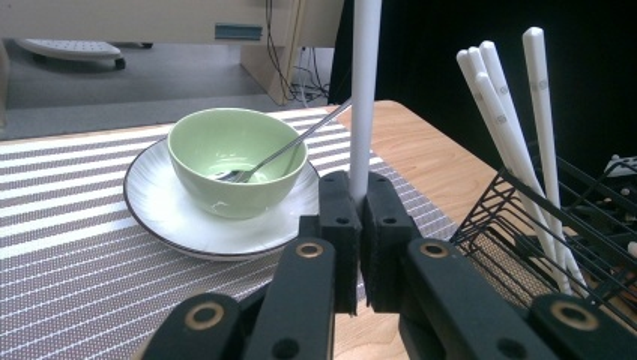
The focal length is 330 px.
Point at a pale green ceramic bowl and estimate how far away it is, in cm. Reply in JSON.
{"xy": [221, 138], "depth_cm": 33.0}
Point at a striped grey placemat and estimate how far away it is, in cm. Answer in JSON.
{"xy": [96, 281], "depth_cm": 23.9}
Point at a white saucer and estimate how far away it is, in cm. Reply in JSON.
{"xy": [209, 236], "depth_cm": 28.2}
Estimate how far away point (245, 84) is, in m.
1.785
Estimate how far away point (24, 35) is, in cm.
104.0
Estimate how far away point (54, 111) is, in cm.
126.3
